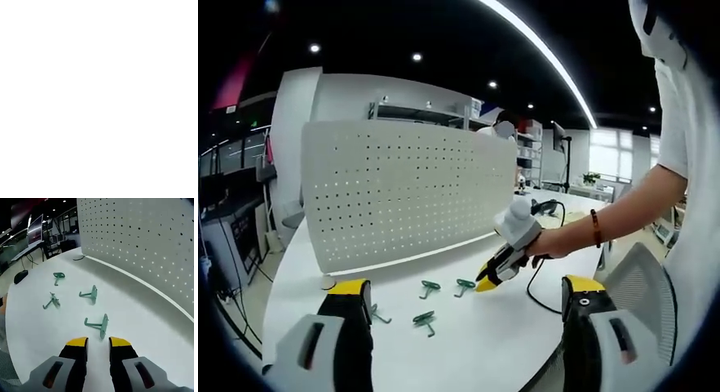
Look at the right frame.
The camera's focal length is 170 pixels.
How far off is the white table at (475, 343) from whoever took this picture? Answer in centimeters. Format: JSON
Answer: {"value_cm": 21}
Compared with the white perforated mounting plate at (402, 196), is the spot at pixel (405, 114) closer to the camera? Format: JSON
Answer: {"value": false}
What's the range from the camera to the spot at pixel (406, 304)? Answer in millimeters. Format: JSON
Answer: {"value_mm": 290}
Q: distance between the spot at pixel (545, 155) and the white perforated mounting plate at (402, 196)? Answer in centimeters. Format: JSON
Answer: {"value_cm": 562}
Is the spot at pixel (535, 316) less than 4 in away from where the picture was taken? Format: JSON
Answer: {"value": false}
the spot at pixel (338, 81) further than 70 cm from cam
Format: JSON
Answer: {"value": true}
